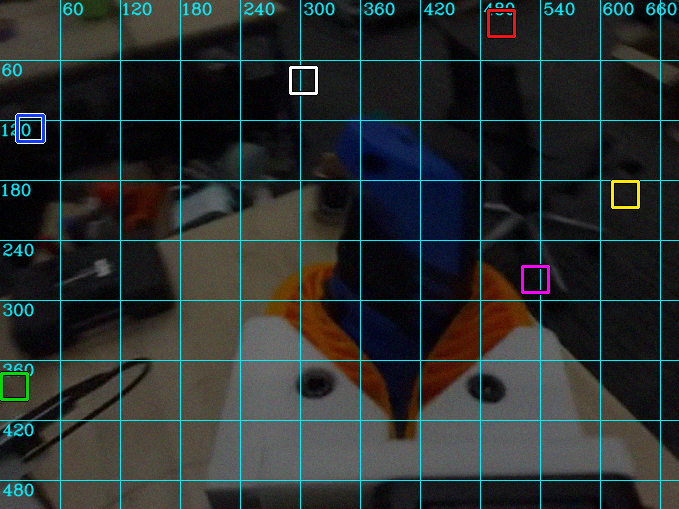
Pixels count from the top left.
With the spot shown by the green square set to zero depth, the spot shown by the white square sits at 2.77 meters.
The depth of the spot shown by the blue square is 2.74 meters.
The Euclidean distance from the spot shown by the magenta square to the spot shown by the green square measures 1.81 meters.
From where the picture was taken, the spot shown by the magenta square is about 2.09 meters away.
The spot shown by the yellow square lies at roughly 2.49 meters from the camera.
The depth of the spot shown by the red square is 4.41 meters.
